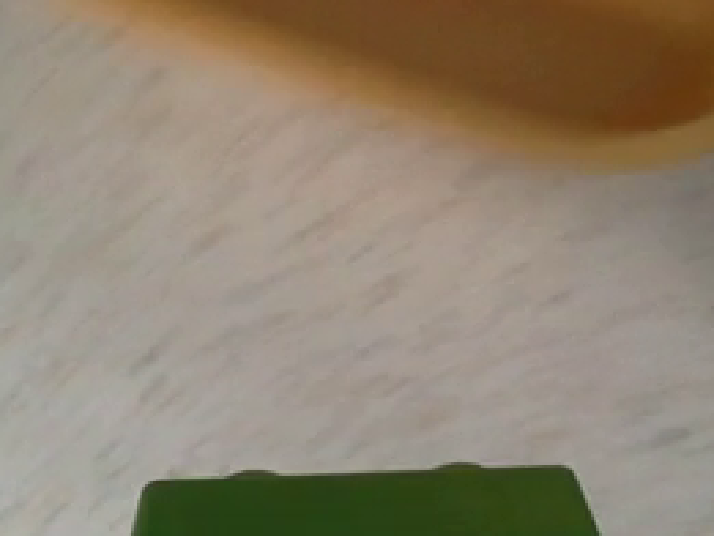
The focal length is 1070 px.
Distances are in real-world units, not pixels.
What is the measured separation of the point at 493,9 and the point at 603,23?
2.3 centimetres

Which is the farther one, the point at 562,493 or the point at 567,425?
the point at 567,425

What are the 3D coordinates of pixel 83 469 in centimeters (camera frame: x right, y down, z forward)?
(-6.0, 4.4, 23.2)

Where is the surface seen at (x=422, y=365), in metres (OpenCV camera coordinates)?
(0.014, 0.021, 0.233)

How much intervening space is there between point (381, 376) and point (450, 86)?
0.209 feet

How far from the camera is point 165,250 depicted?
0.23 metres

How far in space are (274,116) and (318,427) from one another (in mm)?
68

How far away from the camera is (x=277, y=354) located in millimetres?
233

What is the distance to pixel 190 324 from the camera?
0.23 metres

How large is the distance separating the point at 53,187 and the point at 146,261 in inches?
1.01

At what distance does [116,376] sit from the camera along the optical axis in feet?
0.76

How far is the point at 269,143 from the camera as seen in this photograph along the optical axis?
23.3cm

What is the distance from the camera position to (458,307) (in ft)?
0.77

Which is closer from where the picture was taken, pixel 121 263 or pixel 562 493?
pixel 562 493

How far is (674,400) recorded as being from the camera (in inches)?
9.19

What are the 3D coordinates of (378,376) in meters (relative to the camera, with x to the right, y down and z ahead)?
(0.005, 0.024, 0.233)

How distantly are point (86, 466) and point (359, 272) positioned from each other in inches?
2.89

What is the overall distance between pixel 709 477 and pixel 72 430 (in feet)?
0.46

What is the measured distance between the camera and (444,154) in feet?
0.77

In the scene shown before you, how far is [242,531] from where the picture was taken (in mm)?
71
